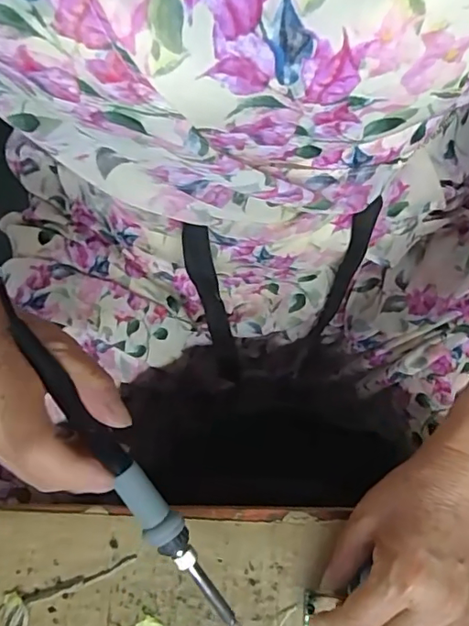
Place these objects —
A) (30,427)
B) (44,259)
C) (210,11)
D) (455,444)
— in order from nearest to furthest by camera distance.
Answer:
(210,11) < (30,427) < (455,444) < (44,259)

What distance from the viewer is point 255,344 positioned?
545mm

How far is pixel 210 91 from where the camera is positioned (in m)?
0.190

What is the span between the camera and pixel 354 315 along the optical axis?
1.514ft

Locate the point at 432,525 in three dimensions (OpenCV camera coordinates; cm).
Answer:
(10.7, 11.4, 27.4)

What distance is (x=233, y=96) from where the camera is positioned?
19.2 centimetres

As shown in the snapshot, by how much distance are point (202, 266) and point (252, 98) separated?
18.7cm

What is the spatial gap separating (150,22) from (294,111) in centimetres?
5.8

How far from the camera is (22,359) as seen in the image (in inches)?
10.24

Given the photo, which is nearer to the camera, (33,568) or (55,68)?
(55,68)

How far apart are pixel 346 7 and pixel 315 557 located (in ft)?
0.977

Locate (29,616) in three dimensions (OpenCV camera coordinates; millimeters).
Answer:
(-131, 194, 317)

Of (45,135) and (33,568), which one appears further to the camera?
(33,568)

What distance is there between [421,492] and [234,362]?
23.9 centimetres

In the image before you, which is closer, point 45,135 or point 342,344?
point 45,135

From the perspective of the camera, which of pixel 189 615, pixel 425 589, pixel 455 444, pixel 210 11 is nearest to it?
pixel 210 11

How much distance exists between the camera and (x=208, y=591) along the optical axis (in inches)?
10.98

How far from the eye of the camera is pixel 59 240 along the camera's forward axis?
44.1 cm

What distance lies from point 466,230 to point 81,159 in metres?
0.292

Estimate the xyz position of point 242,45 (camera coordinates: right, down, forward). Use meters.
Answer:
(0.002, -0.084, 0.179)

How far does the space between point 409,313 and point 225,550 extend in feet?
0.759

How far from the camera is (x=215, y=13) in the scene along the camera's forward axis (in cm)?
17.2

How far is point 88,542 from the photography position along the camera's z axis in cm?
33.2
